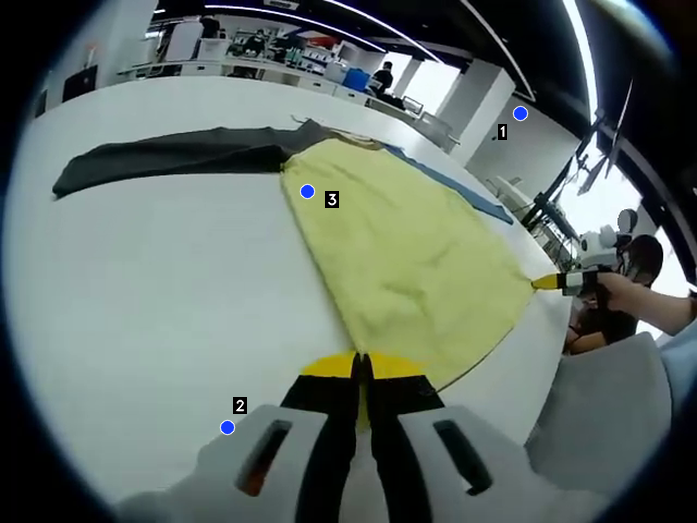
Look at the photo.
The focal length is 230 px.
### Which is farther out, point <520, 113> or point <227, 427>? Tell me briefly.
For point <520, 113> versus point <227, 427>, the deeper object is point <520, 113>.

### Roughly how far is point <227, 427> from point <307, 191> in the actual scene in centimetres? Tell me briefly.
The estimated distance from point <307, 191> to point <227, 427> is 20.4 centimeters.

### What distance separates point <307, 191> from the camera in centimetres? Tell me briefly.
The estimated depth of point <307, 191> from the camera is 21.6 centimeters.

